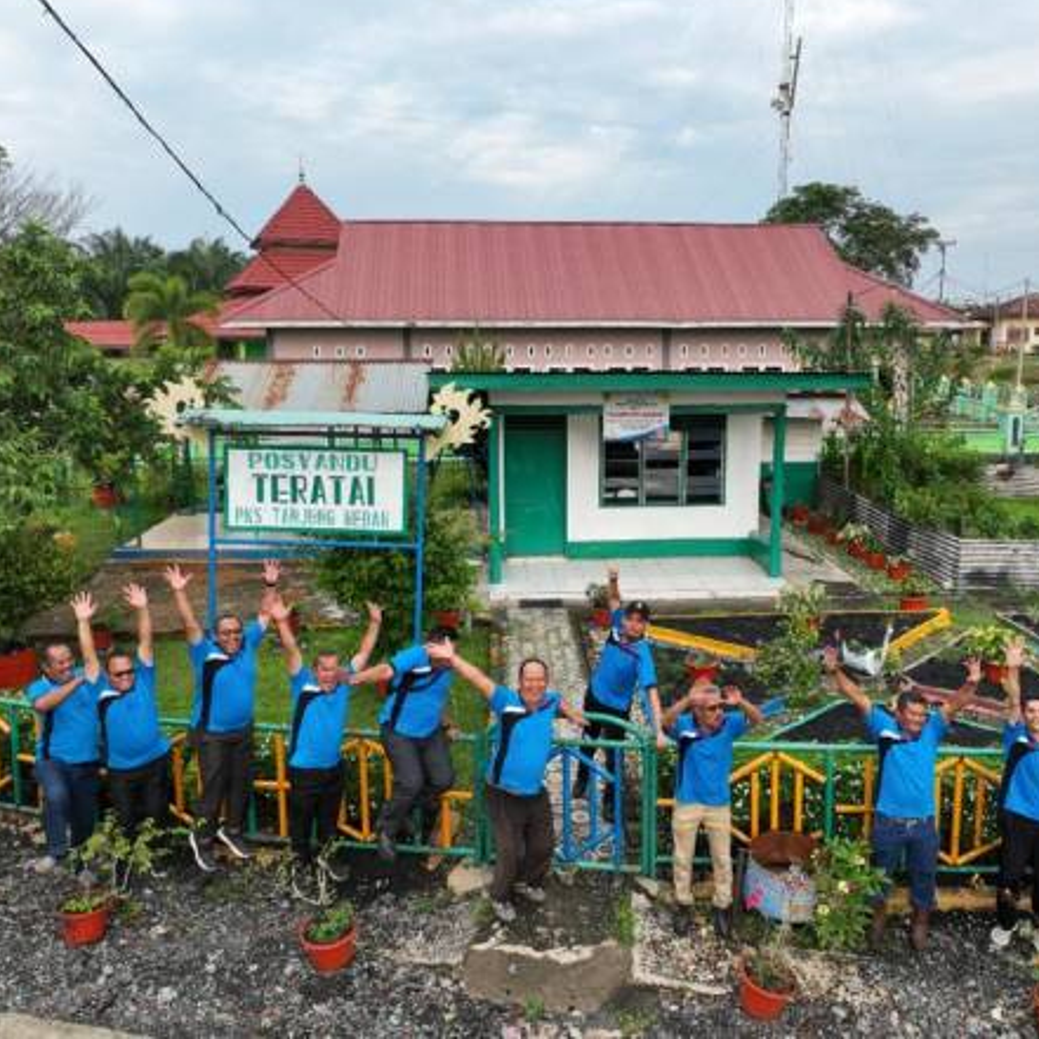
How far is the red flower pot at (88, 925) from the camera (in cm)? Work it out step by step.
Edges: (60, 920), (110, 920)
True size: about 28.8 cm
Size in pixels = 110 - 60 = 50 px
Focal length: about 920 px
Distance from the camera = focal length * true size / size in pixels = 920 * 28.8 / 50 = 529.9 cm
